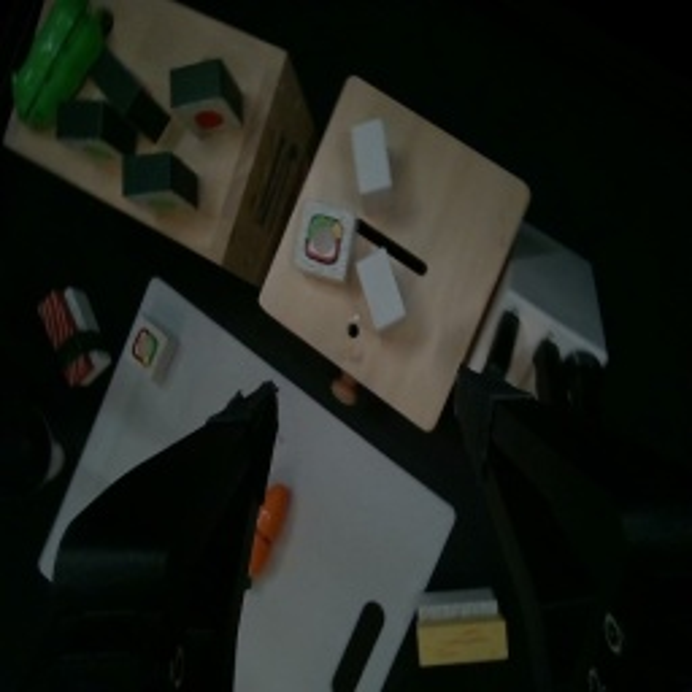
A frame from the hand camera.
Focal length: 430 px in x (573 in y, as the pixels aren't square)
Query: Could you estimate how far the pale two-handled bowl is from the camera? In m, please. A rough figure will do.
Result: No pale two-handled bowl visible
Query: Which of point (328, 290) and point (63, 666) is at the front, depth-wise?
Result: Point (63, 666)
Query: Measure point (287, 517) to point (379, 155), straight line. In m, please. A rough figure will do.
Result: About 0.25 m
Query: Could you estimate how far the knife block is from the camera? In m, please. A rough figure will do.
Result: About 0.25 m
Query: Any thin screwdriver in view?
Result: No
